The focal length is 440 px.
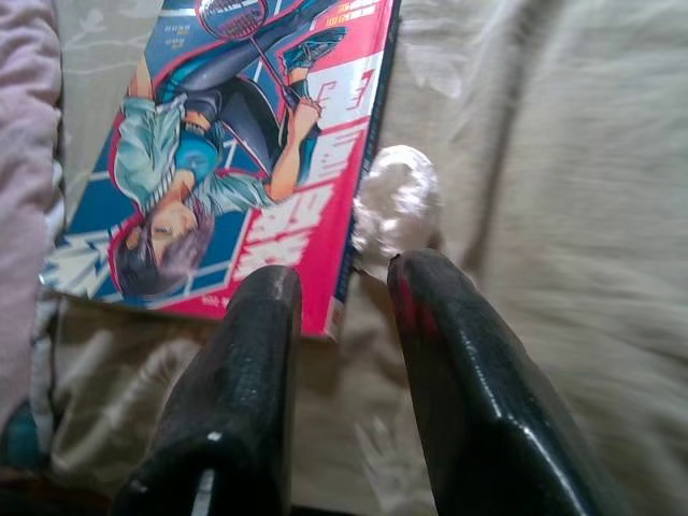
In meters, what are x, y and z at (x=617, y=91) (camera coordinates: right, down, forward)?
(0.131, -0.077, 0.202)

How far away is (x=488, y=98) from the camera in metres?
0.208

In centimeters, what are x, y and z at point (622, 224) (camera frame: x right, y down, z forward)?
(11.9, -1.3, 17.9)

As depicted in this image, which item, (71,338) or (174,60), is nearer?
(71,338)

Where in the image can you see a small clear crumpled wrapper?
[395,198]

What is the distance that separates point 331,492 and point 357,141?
0.517 feet

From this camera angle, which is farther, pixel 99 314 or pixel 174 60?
pixel 174 60

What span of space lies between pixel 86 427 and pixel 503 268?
0.203m

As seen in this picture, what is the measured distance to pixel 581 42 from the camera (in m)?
0.214

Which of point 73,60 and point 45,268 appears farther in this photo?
point 73,60

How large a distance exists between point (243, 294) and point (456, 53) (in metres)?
0.193

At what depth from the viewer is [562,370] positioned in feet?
0.541

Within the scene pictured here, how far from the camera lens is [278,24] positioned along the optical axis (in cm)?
23.7

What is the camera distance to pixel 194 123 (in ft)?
0.721

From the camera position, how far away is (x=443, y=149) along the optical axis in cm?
19.9

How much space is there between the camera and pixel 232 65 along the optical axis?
0.231 metres

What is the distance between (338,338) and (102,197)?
0.136 meters

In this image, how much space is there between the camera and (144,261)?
194 mm
